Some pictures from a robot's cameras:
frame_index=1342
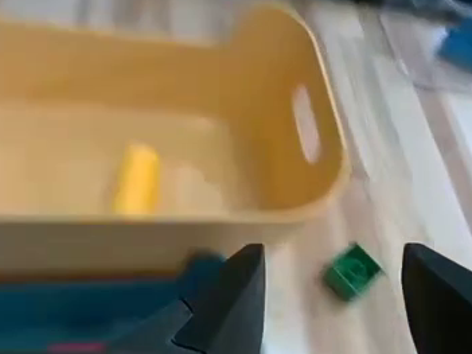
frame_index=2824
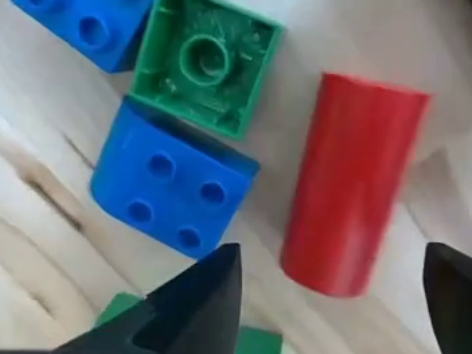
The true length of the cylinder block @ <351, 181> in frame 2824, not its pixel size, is 6.0 centimetres.
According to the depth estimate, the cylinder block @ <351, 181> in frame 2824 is 11.3 centimetres from the camera.
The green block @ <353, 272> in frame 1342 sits 32.5 centimetres from the camera.
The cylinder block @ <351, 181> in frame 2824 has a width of 2.8 centimetres.
